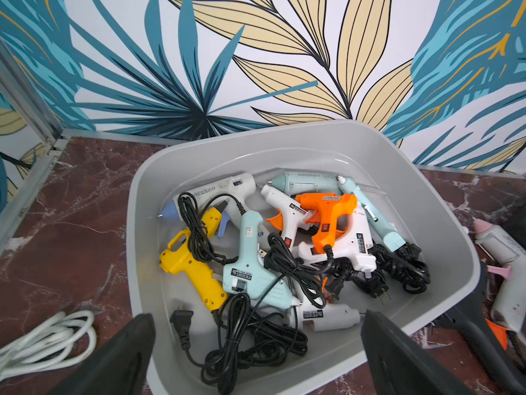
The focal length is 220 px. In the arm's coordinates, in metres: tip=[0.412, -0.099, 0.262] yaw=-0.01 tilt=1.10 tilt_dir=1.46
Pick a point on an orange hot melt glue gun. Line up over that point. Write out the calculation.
Orange hot melt glue gun: at (329, 204)
Where the gripper would land: (225, 348)
Gap right in the image ≈ 0.144 m
Gap up in the image ≈ 0.175 m
Image right, in the arm's axes = (cos(yaw), sin(yaw)) = (cos(-0.01), sin(-0.01)) = (1.000, -0.010)
Image up, in the arm's axes = (-sin(yaw), cos(yaw)) = (0.010, 1.000)
Move = gap right · image right + gap up · image up = 0.144 · (1.000, -0.010) + 0.175 · (0.010, 1.000) = (0.146, 0.174) m
New position = tip + move = (0.412, -0.099) + (0.146, 0.174) = (0.558, 0.075) m
Distance to move = √(0.146² + 0.174²) = 0.227 m
Lined up before the move (within 0.02 m)? 0.227 ≥ 0.02, so no
